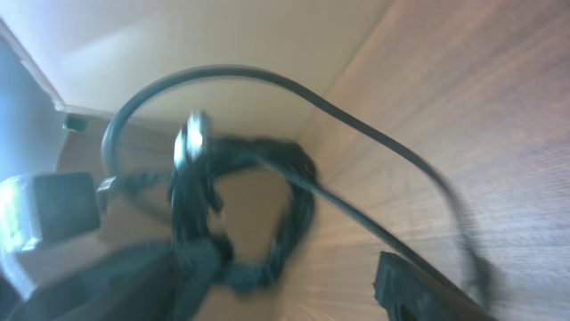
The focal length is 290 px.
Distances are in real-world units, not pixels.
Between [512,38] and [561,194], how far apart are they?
0.468 feet

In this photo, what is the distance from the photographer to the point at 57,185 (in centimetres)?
17.0

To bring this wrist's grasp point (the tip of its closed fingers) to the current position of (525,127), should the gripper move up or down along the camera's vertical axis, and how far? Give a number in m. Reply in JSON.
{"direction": "up", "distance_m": 0.060}

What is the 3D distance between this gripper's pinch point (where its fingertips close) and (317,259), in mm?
540

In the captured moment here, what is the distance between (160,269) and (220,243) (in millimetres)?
77

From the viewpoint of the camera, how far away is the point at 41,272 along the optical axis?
162 mm

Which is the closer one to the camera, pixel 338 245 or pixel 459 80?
pixel 459 80

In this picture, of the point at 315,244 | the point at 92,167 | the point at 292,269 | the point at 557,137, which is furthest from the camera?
the point at 92,167

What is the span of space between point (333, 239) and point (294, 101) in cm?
39.8

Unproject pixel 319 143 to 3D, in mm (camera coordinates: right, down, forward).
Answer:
(94, -42, 733)

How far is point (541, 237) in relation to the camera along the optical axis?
202 mm

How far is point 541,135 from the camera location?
21.4 cm

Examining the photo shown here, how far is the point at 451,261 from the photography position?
273 millimetres

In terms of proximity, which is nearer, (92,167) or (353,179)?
(353,179)

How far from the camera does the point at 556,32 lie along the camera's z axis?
8.58 inches

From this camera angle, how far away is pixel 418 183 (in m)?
0.339

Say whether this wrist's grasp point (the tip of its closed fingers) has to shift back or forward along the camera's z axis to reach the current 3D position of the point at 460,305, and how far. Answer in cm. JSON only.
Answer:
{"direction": "back", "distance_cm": 3.4}

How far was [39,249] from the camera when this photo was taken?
0.516 feet

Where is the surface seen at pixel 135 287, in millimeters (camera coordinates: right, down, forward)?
(-34, 30, 67)

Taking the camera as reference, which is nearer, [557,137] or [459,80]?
[557,137]

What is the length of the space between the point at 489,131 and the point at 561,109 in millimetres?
56

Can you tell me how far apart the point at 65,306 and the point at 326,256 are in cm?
47.5

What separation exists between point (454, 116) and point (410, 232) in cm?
13.9

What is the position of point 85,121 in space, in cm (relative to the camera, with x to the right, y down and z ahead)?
(-65.6, -12.7, 95.8)

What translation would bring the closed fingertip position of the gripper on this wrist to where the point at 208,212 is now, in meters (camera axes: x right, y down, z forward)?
(-0.041, -0.005, 0.066)

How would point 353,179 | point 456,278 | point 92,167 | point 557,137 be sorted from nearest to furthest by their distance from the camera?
point 557,137
point 456,278
point 353,179
point 92,167

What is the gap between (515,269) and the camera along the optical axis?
21.5cm
